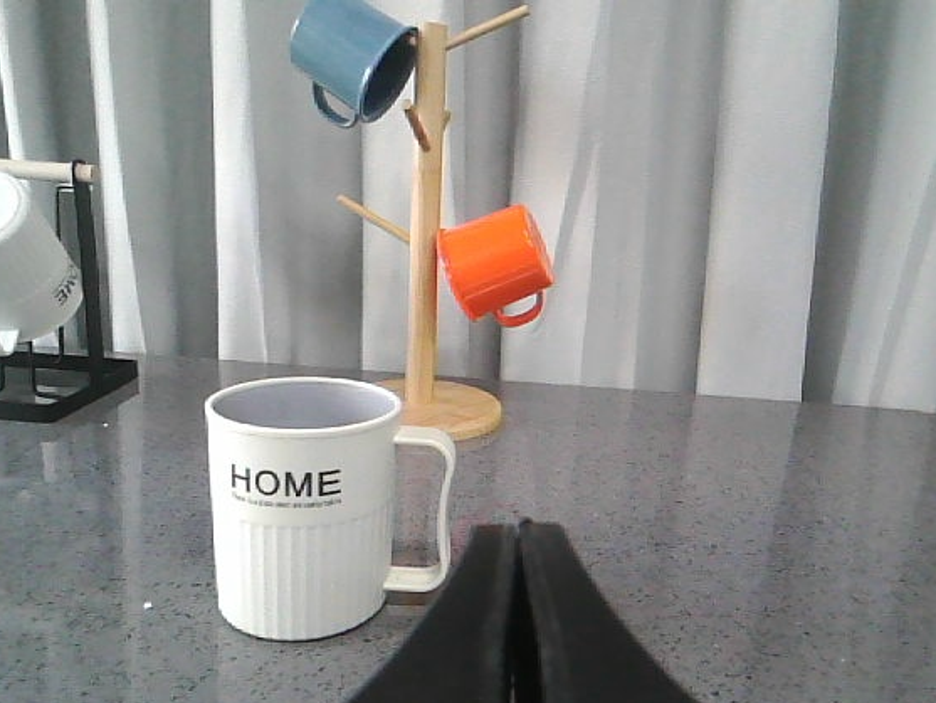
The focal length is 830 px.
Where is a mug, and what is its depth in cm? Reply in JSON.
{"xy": [310, 507], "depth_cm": 33.5}
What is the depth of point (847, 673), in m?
0.358
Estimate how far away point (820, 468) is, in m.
0.602
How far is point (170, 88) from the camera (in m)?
0.761
